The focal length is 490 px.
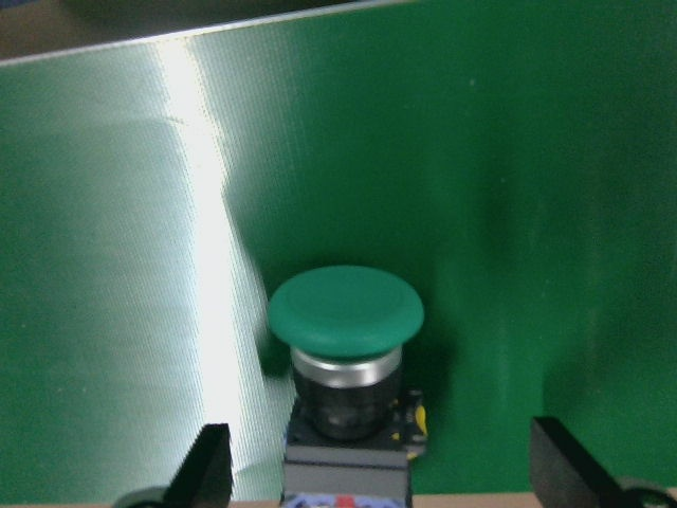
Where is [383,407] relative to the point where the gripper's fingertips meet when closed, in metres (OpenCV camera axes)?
(-0.001, -0.018, -0.034)

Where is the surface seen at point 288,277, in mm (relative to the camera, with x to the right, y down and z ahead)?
(-15, 7, 140)

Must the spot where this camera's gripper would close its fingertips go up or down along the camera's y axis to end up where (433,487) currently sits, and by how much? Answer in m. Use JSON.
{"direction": "down", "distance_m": 0.020}

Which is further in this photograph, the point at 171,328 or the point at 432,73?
the point at 171,328

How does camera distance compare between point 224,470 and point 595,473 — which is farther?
point 224,470

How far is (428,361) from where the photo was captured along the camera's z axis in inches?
5.77

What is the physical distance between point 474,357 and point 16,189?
13.8 centimetres

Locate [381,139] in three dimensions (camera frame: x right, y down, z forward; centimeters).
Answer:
(1.0, -2.9, 12.2)

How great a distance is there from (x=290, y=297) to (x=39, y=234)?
76 mm

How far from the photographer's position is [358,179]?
12.7cm

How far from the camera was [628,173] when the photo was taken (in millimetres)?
120

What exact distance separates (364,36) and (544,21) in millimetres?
40

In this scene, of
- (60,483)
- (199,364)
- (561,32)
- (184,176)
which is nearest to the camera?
(561,32)

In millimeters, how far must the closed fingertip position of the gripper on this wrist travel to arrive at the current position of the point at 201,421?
58

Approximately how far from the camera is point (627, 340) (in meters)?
0.138

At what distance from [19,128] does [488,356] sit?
14.3 centimetres

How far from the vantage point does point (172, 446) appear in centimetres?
16.8

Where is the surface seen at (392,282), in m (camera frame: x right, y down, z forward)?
(0.014, 0.007, 0.130)

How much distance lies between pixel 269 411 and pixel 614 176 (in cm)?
12.1

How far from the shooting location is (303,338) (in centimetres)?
11.8

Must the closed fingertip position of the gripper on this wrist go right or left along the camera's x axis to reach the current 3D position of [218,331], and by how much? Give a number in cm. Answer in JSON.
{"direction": "left", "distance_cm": 4.9}

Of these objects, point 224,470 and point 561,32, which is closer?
point 561,32

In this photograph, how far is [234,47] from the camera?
11.7 centimetres

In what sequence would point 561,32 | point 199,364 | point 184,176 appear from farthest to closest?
1. point 199,364
2. point 184,176
3. point 561,32

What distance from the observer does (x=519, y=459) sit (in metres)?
0.157

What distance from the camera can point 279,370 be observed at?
0.501 feet
